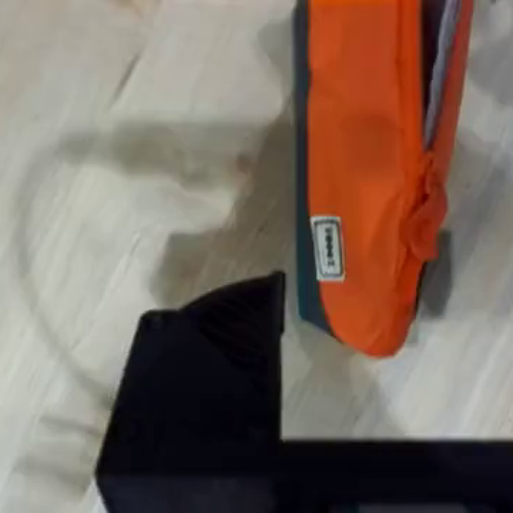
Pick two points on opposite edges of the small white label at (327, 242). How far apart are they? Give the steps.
True span ≈ 3.6 cm
Opposite edges: (325, 217), (331, 279)
Span in the image = √((331 − 325)² + (279 − 217)²) = 62 px
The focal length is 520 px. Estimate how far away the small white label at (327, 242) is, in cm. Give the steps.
Distance = focal length × true span / span in the image = 520 × 3.6 / 62 = 30.2 cm
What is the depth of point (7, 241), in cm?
31.2
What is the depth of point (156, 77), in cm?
31.8
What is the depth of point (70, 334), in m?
0.321
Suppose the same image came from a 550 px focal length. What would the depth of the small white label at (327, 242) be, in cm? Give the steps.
Distance = focal length × true span / span in the image = 550 × 3.6 / 62 = 31.9 cm
